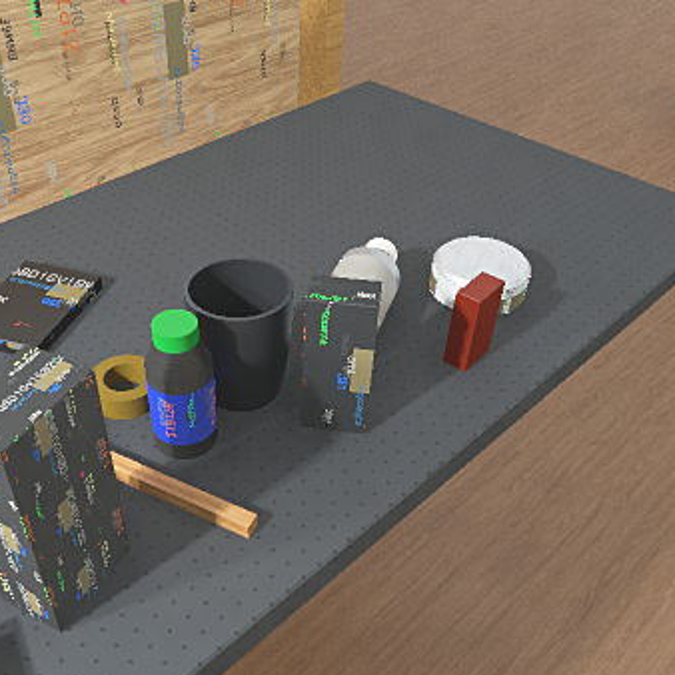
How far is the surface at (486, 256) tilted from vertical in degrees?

90 deg

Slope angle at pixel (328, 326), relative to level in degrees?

90 deg

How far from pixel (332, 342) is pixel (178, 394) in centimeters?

11 cm

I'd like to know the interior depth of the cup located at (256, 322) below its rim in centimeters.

9 cm

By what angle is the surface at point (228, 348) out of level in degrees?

88 deg

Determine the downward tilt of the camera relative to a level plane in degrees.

38 deg

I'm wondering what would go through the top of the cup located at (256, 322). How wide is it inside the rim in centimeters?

7 cm

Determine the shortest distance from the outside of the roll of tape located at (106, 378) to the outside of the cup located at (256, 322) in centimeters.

3 cm

